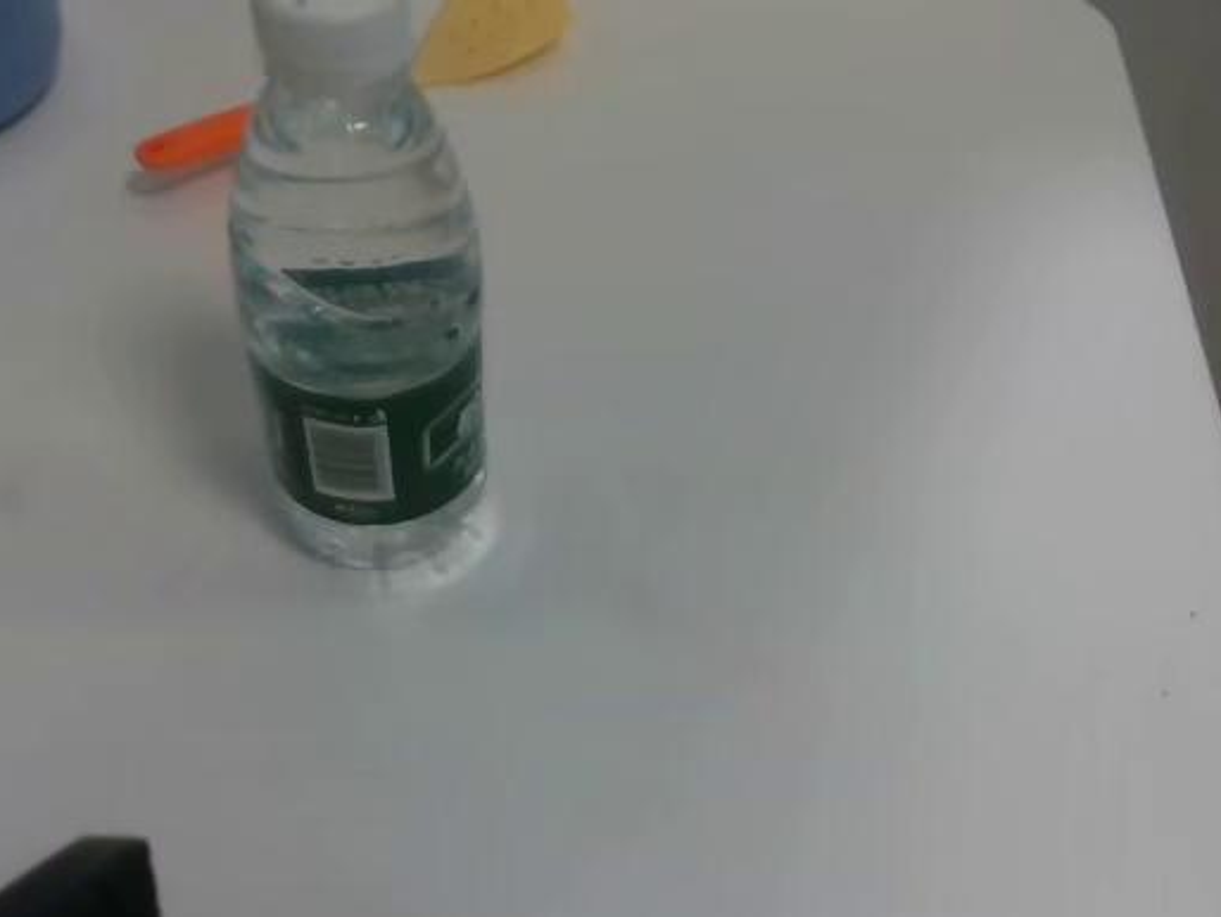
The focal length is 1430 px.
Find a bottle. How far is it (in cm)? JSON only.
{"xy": [364, 357], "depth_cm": 34.8}
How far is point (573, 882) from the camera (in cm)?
37.5
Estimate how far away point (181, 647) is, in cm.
40.2
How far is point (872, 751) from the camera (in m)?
0.407
